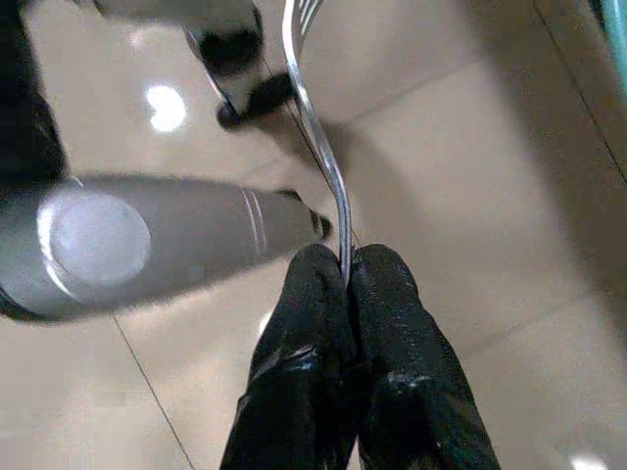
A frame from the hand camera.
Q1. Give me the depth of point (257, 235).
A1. 32.9 cm.

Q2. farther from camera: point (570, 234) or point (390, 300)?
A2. Point (570, 234).

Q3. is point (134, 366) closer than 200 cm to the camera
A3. Yep.

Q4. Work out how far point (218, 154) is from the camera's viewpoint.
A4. 75.6 cm.

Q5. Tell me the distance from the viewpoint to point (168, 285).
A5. 25.8 cm.

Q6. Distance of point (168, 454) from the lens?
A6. 78.6 cm.

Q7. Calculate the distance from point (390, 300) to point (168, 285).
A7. 21.7 cm.

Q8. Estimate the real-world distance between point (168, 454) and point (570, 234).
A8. 93.2 cm.

